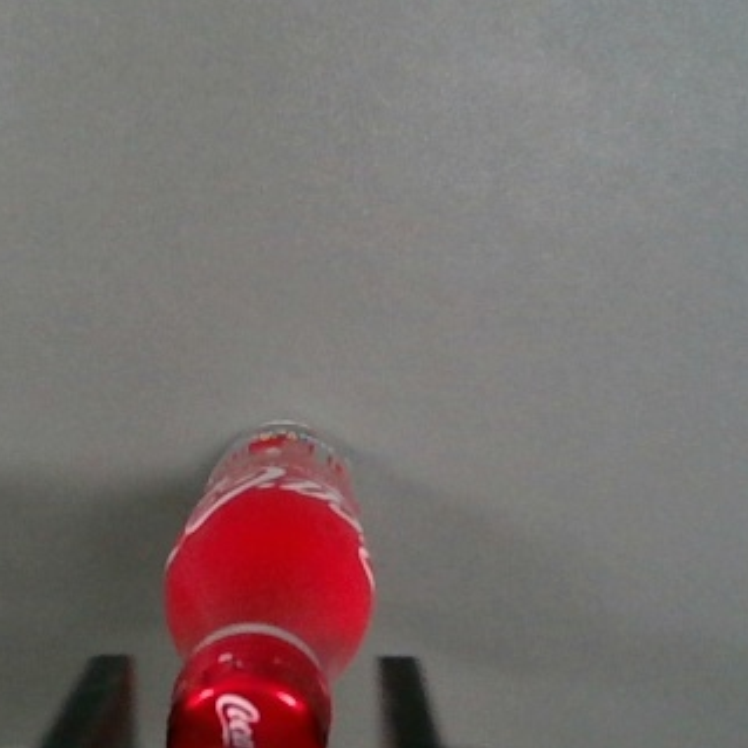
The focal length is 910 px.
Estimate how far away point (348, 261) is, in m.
0.311
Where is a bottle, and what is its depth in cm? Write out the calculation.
Pixel: (270, 585)
Endpoints: (167, 622), (366, 622)
Span in pixels = 366 - 167 = 199 px
Actual span ~ 4.2 cm
Depth = focal length * actual span / span in pixels = 910 * 4.2 / 199 = 19.2 cm
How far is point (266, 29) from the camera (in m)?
0.304
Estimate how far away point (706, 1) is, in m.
0.302
